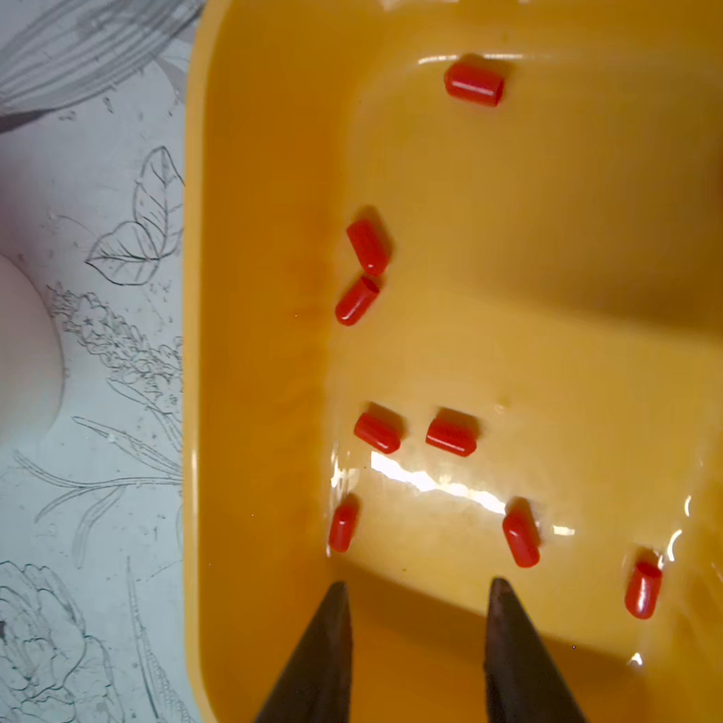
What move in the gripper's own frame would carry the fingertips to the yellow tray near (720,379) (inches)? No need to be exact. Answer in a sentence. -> Relative to the jaws and in their own frame, the yellow tray is 4 inches to the right, 0 inches up and 3 inches forward.
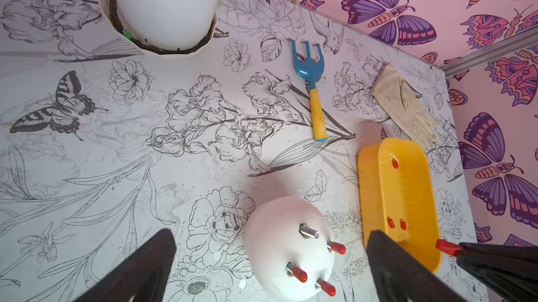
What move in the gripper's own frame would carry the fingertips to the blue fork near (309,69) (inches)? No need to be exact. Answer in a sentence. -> Relative to the jaws and in their own frame, the blue fork is 3 inches to the right, 0 inches up and 14 inches forward.
